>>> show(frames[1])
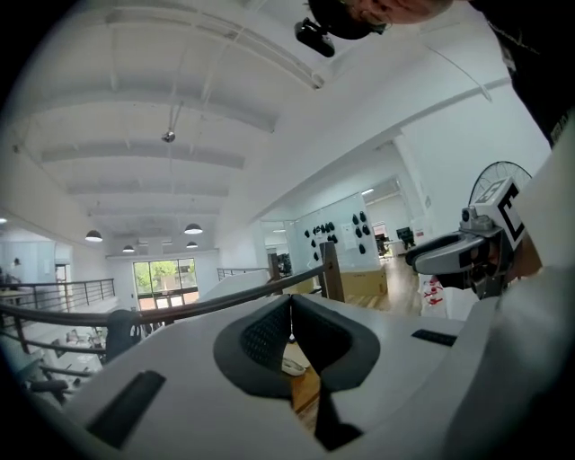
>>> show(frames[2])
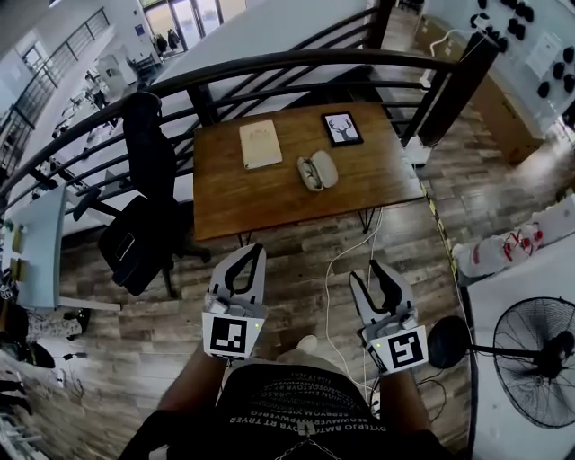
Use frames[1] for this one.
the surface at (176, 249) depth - 5.1 meters.
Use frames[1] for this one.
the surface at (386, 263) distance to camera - 4.6 meters.
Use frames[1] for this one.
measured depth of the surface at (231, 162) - 3.1 meters.
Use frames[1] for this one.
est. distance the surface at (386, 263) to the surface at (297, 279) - 5.2 meters.
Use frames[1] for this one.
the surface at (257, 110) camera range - 1.9 meters.
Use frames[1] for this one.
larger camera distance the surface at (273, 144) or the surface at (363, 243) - The surface at (363, 243).
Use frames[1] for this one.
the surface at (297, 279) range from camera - 1.2 meters.
